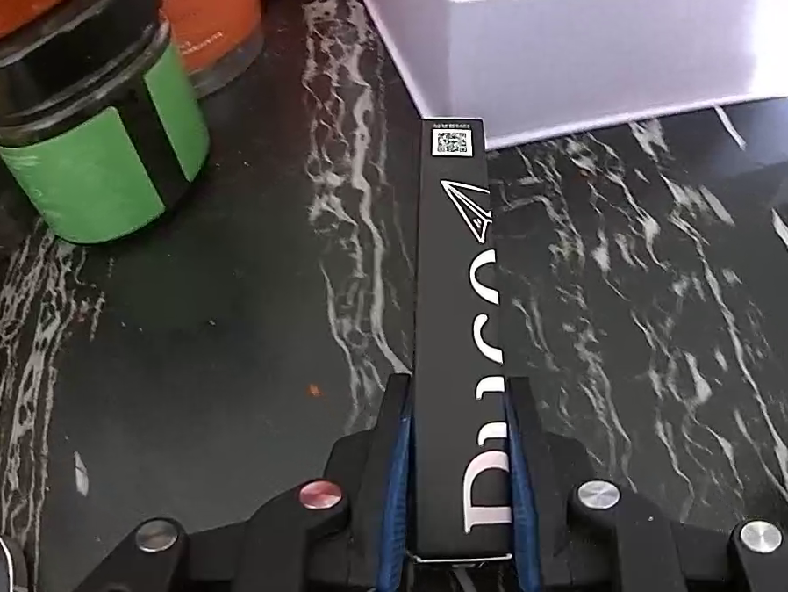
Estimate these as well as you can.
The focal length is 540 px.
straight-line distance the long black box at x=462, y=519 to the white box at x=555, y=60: 5.3in
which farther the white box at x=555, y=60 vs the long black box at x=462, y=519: The white box
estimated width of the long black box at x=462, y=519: 0.7in
